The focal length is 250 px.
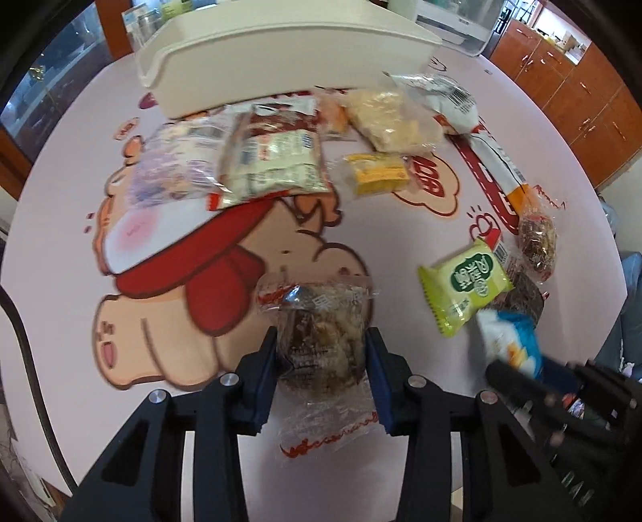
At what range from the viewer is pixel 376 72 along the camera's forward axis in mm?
196

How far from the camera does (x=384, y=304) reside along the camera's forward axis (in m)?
0.150

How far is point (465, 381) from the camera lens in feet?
0.453

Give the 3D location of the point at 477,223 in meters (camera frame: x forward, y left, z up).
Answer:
(0.179, -0.137, 0.042)

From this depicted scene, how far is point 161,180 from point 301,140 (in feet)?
0.340

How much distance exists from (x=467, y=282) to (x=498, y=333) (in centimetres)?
4.1

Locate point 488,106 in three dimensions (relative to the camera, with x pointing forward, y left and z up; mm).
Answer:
(265, -279, 273)

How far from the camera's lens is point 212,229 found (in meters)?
0.156

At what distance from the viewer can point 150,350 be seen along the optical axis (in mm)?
127

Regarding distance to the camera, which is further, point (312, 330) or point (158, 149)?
point (158, 149)

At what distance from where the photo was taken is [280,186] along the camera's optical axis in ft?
0.501

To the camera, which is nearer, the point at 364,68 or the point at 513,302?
the point at 513,302

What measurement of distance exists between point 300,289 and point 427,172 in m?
0.165

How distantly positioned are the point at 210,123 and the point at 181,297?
119 millimetres

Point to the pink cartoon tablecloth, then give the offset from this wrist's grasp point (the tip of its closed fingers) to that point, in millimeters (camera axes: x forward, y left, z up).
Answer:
[161,241], offset (19, 113, 57)

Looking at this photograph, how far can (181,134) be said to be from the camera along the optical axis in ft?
0.426

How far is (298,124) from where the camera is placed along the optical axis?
0.580 ft

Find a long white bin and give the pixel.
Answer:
(281,52)

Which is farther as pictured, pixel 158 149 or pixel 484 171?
pixel 484 171
